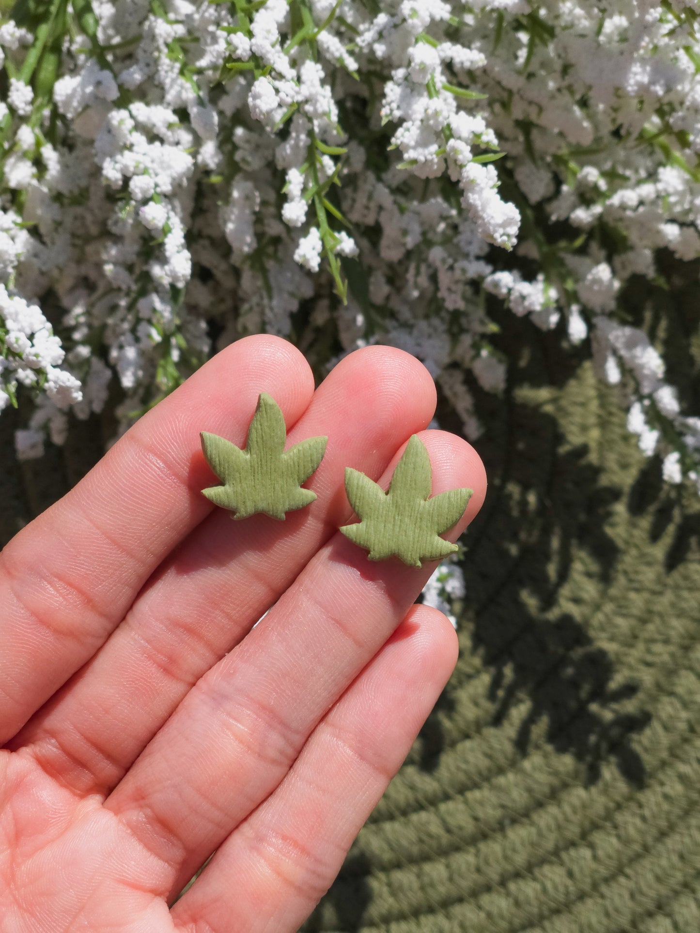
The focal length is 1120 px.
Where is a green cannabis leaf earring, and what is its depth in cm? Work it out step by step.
Position in the image: (404, 511)
Edge pixels: (341, 528), (466, 507)
Size in the image = √((466 − 341)² + (528 − 507)²) = 127 px
Real size ≈ 1.8 cm
Depth = focal length × real size / size in the image = 1120 × 1.8 / 127 = 15.9 cm
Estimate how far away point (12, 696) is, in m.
0.164
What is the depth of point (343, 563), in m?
0.164
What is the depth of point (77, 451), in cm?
21.4
